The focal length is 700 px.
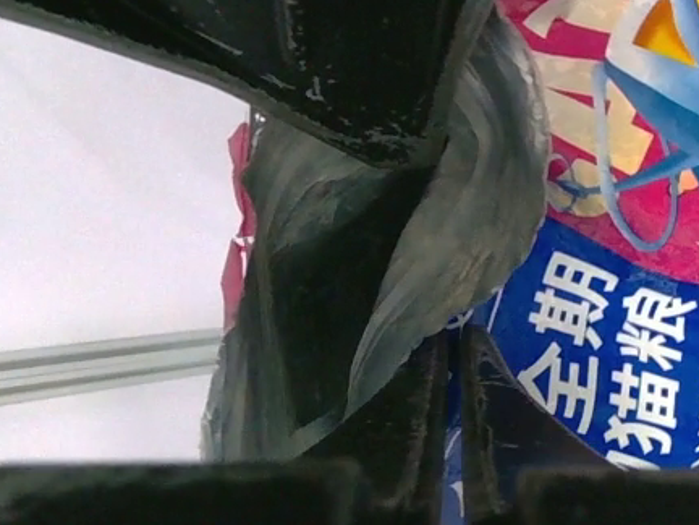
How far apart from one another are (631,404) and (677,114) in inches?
2.83

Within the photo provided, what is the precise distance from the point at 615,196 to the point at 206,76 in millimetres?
88

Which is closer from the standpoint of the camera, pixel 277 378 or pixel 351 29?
pixel 351 29

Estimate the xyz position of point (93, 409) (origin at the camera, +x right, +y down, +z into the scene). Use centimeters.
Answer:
(-21.3, 12.4, 63.3)

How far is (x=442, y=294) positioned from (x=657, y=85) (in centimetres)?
6.2

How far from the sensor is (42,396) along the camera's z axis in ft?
2.063

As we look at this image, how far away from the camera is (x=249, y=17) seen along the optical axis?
95 mm

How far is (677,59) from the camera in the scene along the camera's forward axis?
0.132 meters

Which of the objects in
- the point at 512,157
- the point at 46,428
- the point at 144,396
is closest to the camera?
the point at 512,157

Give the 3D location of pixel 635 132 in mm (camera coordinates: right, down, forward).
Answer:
(59, -27, 135)

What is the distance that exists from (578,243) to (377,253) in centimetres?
5.0

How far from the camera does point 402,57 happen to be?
10.3 centimetres

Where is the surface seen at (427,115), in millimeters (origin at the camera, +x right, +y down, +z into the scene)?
(13, -25, 116)

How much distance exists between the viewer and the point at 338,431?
89 millimetres

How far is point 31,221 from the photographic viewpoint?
0.563 metres

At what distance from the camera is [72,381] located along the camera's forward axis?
0.640 m

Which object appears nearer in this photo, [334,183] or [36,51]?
[334,183]

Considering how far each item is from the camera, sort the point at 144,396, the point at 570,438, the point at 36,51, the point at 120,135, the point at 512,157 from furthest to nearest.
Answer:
the point at 144,396 → the point at 120,135 → the point at 36,51 → the point at 512,157 → the point at 570,438

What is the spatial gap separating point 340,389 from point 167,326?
0.568 meters

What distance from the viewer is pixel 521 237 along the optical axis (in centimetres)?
12.4

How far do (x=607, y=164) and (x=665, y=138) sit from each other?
1.3cm

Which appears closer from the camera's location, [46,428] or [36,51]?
[36,51]

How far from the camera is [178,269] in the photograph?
651 mm
